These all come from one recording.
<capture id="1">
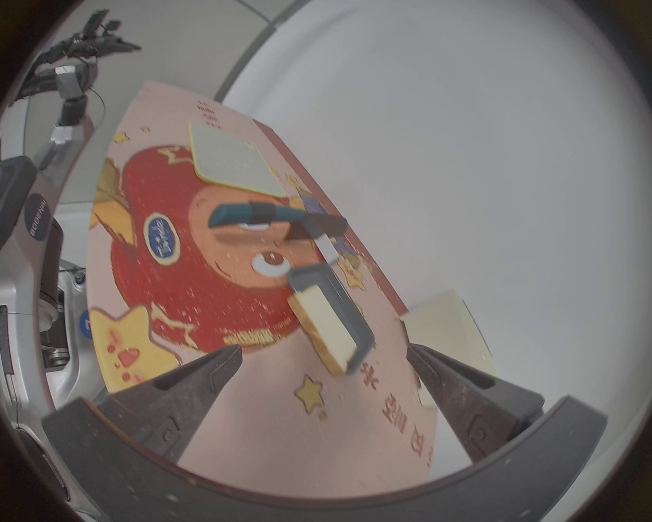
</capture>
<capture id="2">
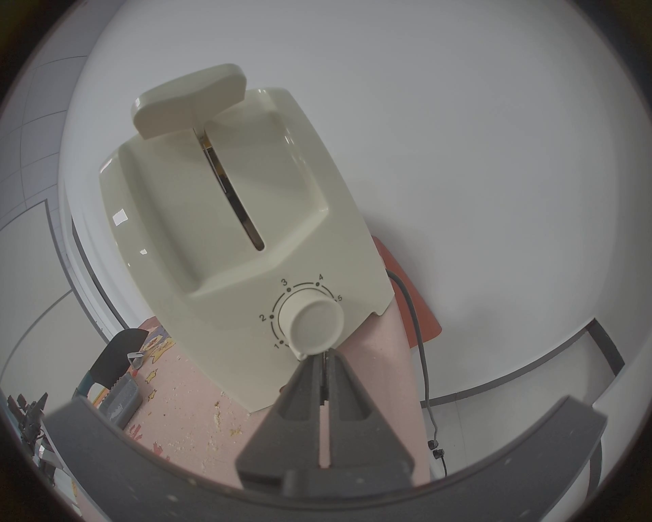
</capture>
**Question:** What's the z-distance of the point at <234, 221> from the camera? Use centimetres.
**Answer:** about 7.5 centimeters

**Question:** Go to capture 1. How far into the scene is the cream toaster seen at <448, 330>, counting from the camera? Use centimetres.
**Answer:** about 31.1 centimeters

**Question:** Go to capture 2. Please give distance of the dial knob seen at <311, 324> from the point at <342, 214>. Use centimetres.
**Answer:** about 6.2 centimeters

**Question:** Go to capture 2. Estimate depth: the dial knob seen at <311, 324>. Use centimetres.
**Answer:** about 7.7 centimeters

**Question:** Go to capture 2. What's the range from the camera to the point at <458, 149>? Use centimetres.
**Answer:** about 19.3 centimeters

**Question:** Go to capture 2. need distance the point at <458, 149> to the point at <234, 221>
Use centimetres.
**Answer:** about 30.1 centimeters

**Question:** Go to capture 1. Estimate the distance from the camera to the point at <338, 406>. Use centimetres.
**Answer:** about 16.9 centimeters

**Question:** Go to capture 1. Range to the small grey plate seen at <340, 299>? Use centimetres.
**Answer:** about 29.8 centimeters

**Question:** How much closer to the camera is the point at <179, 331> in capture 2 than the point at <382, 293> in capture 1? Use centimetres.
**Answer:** 38.1 centimeters

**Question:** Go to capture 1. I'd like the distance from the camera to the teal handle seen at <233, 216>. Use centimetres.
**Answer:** about 17.4 centimeters

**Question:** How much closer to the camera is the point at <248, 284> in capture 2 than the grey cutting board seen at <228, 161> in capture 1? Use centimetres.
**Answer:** 22.5 centimeters

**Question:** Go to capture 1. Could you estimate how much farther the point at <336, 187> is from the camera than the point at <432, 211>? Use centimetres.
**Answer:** about 15.6 centimeters

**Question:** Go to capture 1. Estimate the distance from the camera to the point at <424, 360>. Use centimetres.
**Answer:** about 7.7 centimeters

